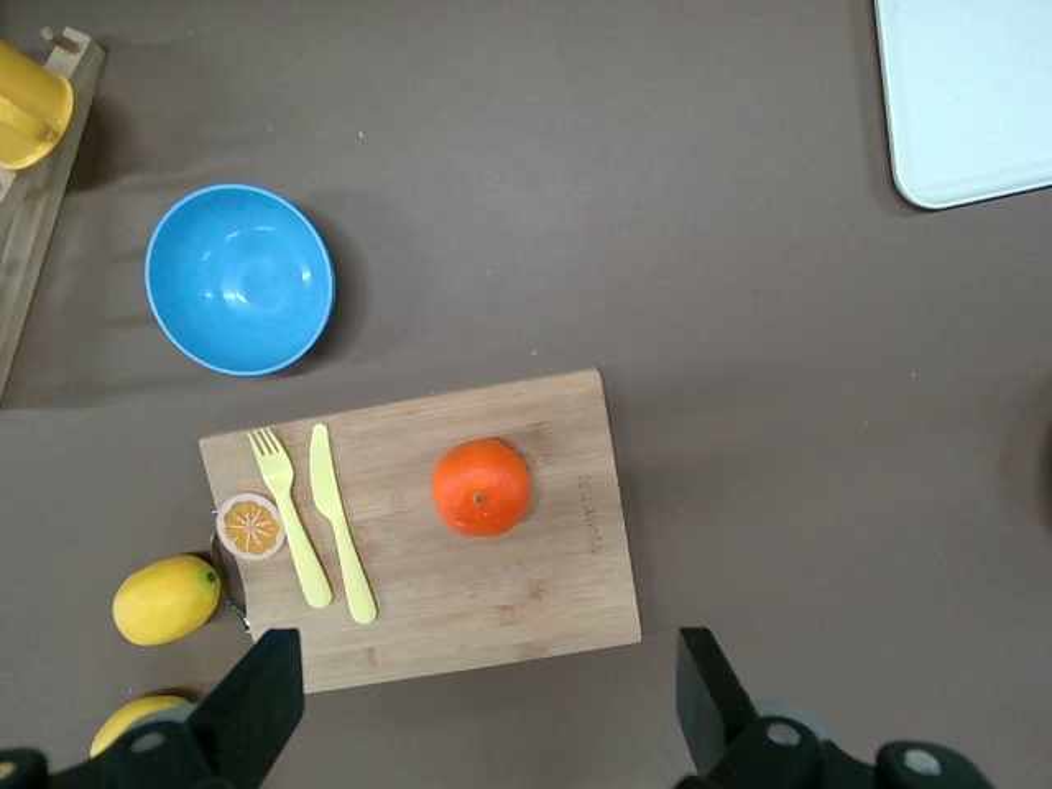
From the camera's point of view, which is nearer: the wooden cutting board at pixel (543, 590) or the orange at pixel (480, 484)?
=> the orange
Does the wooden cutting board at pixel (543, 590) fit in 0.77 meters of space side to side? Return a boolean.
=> true
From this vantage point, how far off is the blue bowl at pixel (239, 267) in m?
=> about 0.495 meters
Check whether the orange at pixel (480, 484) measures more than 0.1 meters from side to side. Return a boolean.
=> false
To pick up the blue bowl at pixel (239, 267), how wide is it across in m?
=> about 0.136 meters
